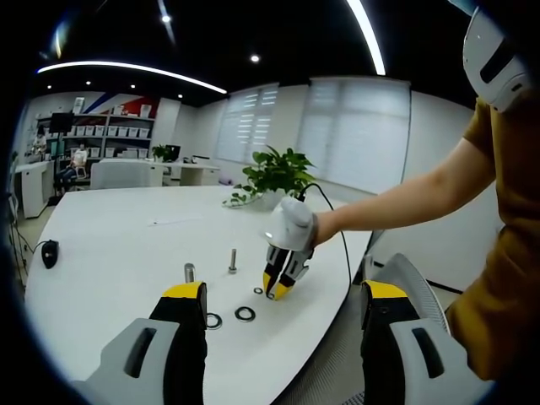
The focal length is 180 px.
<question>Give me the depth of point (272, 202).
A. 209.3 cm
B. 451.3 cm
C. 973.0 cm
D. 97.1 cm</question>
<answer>D. 97.1 cm</answer>
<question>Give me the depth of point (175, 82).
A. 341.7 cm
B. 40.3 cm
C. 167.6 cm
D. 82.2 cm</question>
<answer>A. 341.7 cm</answer>
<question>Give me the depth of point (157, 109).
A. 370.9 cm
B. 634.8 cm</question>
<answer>A. 370.9 cm</answer>
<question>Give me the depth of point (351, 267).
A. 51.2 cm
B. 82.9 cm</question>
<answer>A. 51.2 cm</answer>
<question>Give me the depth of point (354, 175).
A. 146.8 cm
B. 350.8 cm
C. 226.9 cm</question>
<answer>C. 226.9 cm</answer>
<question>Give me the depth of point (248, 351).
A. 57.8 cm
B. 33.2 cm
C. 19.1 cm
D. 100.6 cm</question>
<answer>C. 19.1 cm</answer>
